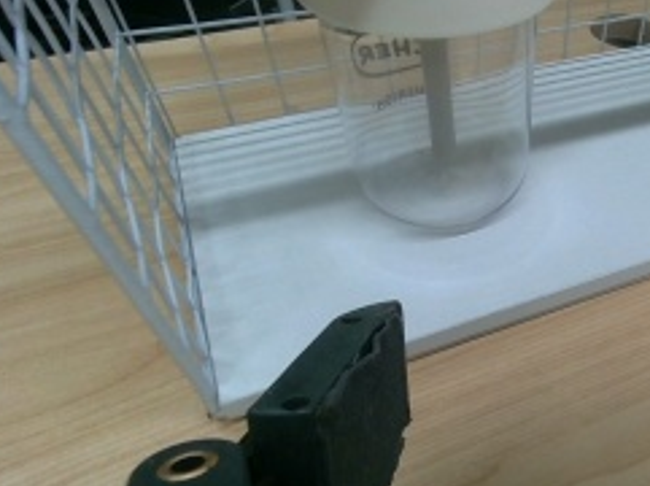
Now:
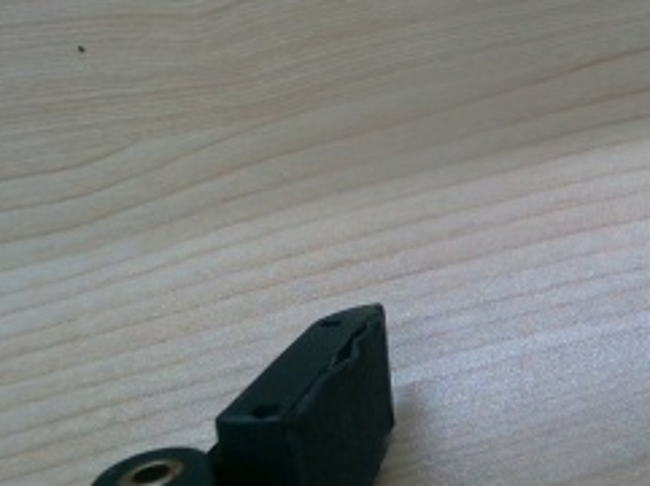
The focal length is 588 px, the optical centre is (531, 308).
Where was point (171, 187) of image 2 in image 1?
out of view
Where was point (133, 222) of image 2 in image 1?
out of view
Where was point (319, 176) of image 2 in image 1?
out of view
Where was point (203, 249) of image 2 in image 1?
out of view
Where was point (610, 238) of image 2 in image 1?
out of view
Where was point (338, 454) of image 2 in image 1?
on the gripper
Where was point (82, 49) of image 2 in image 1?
out of view
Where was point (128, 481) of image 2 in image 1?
on the gripper
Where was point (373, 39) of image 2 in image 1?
out of view
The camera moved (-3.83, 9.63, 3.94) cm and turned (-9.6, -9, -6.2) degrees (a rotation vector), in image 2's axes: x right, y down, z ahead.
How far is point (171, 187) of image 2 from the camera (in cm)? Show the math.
Same point in image 1: out of view, so can't triangulate
Estimated depth ≈ 13.4 cm
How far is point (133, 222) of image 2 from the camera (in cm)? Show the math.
Same point in image 1: out of view, so can't triangulate
Estimated depth ≈ 12.9 cm
